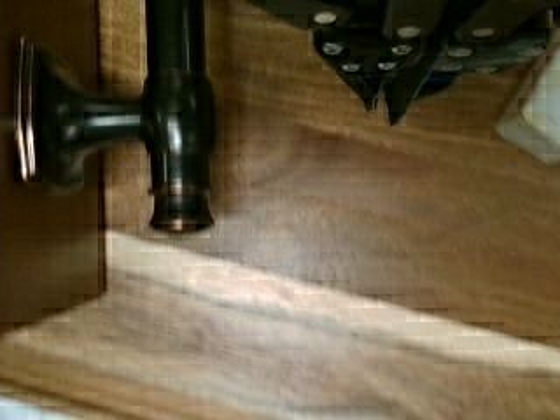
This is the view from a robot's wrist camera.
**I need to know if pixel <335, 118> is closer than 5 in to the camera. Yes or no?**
no

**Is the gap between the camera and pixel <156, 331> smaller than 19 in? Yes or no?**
yes

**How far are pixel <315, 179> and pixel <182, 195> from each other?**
approximately 3.5 in

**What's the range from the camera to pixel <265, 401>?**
approximately 10.4 in

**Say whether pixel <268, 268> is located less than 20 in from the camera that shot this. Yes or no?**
yes

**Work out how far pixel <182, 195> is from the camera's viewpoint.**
approximately 7.6 in

